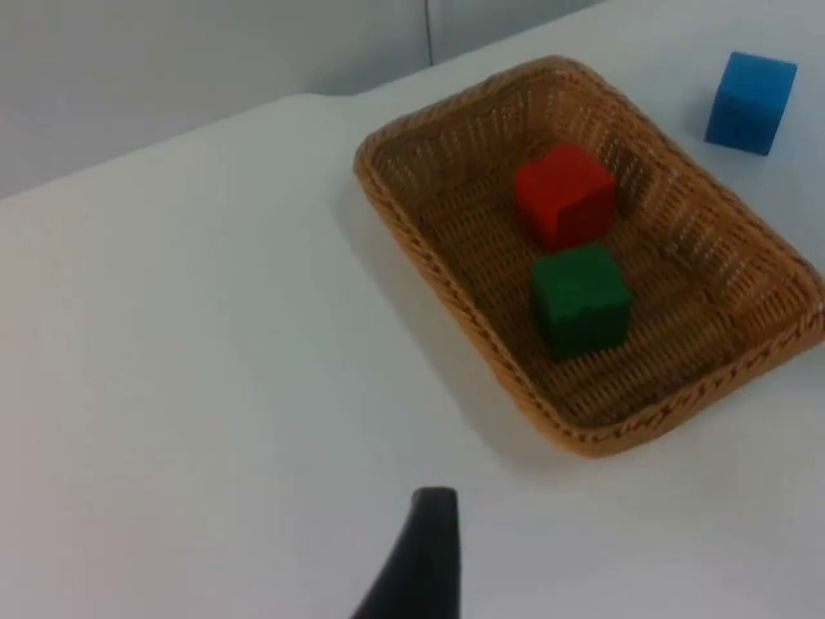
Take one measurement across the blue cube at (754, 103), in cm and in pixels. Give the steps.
Actual size ≈ 4.8 cm
Opposite edges: (716, 92), (783, 112)
Size in pixels = sqrt((783 - 716)^2 + (112 - 92)^2) = 70 px
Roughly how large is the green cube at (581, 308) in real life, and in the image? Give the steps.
Actual size ≈ 6.8 cm
Opposite edges: (565, 250), (594, 350)
Size in pixels = sqrt((594 - 565)^2 + (350 - 250)^2) = 104 px
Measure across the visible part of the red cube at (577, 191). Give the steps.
Actual size ≈ 6.6 cm
Opposite edges: (525, 222), (608, 173)
Size in pixels = sqrt((608 - 525)^2 + (222 - 173)^2) = 96 px
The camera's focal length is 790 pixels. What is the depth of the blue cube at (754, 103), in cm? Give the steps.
Distance from the camera = focal length * actual size / size in pixels = 790 * 4.8 / 70 = 54.2 cm
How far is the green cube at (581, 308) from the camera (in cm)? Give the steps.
Distance from the camera = focal length * actual size / size in pixels = 790 * 6.8 / 104 = 51.7 cm
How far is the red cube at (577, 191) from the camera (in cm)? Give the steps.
Distance from the camera = focal length * actual size / size in pixels = 790 * 6.6 / 96 = 54.3 cm
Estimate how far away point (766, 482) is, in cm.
47.0
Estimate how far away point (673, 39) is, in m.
0.694
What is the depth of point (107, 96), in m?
0.628
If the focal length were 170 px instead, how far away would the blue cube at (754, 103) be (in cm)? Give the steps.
Distance from the camera = focal length * actual size / size in pixels = 170 * 4.8 / 70 = 11.7 cm
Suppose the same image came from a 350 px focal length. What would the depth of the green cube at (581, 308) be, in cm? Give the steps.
Distance from the camera = focal length * actual size / size in pixels = 350 * 6.8 / 104 = 22.9 cm
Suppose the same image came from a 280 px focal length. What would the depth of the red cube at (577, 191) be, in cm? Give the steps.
Distance from the camera = focal length * actual size / size in pixels = 280 * 6.6 / 96 = 19.2 cm
